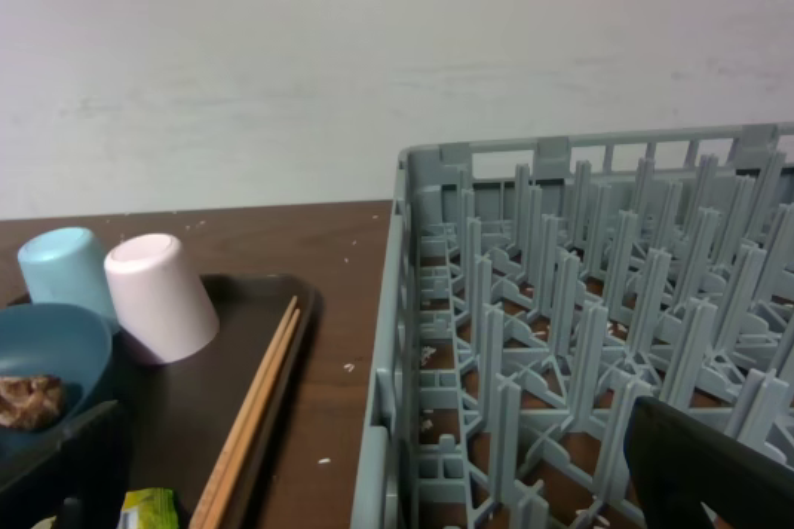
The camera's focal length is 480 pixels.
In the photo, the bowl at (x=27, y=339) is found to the left of the gripper.
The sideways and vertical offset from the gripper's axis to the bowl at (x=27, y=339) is 27.6 cm left and 13.4 cm down.
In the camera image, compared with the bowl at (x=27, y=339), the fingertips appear lower.
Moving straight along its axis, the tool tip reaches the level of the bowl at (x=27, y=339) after 23.8 cm.
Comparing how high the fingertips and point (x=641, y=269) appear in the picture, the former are lower.
